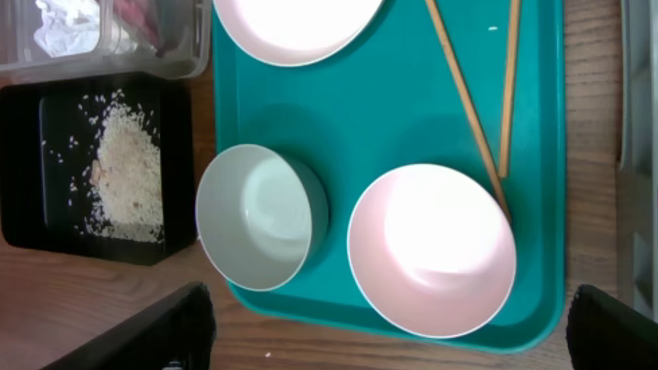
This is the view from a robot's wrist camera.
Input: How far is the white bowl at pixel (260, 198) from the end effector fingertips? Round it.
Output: 33 centimeters.
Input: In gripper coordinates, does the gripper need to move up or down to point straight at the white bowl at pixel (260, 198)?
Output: Down.
